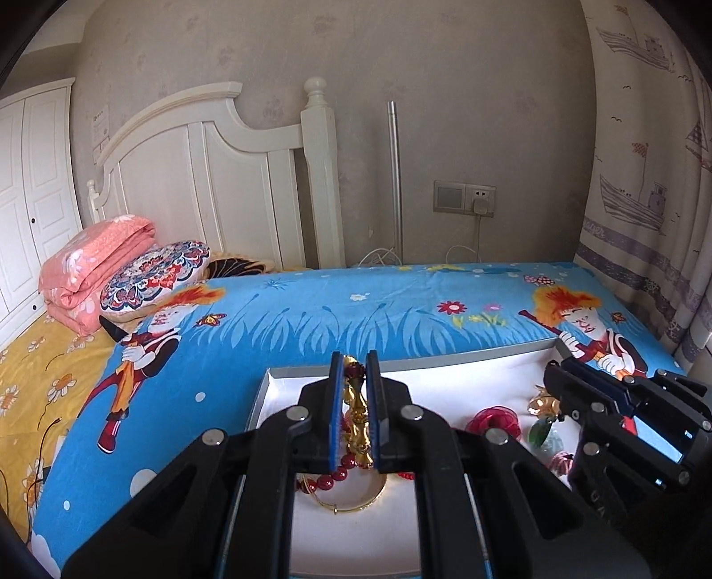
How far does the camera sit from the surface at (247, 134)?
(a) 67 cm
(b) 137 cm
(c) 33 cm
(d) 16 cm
(a)
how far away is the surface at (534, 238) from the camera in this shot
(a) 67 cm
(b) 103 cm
(a)
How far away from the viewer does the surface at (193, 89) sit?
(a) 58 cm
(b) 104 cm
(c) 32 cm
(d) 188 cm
(a)
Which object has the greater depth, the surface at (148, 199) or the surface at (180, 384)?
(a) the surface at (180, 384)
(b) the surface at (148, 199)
(b)
